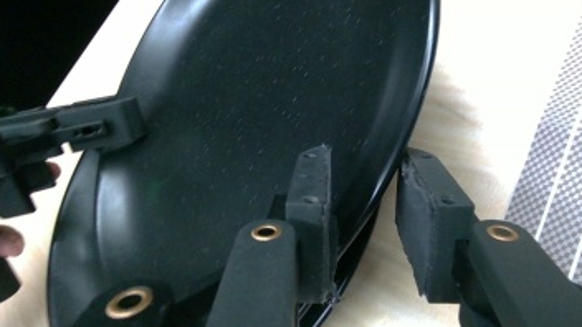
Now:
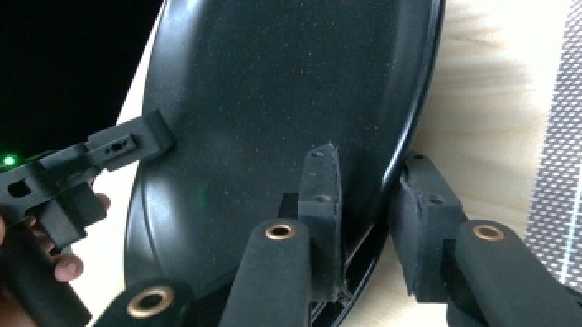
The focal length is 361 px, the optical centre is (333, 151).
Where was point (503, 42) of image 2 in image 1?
[480, 121]
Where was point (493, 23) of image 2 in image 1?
[472, 102]
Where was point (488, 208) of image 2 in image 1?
hidden
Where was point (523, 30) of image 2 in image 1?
[500, 118]
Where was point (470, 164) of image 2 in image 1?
hidden
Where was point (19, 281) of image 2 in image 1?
out of view
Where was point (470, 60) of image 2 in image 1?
[448, 131]
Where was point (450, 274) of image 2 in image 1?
on the gripper
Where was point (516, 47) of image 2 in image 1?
[492, 132]
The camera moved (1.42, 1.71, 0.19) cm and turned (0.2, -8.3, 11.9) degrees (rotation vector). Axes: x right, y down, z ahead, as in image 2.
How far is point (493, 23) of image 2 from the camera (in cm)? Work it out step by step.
Match in image 1: (472, 102)
Lens distortion: small
With the camera's turn undone = (472, 102) rotated by (-0.2, 8.3, -11.9) degrees = (521, 65)
Parallax in y = 65 - 23 = 42 px
Pixels from centre = 65 - 151 = -86 px
Depth = (focal length · move down - pixels from centre · move ahead) / parallax = (361 · 1.71 - (-86) · 0.19) / 42 = (617.31 - (-16.34)) / 42 = 633.65 / 42 = 15.1 cm
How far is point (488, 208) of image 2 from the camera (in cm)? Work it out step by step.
Match in image 1: hidden, so can't triangulate
Depth by eye ≈ 12.9 cm
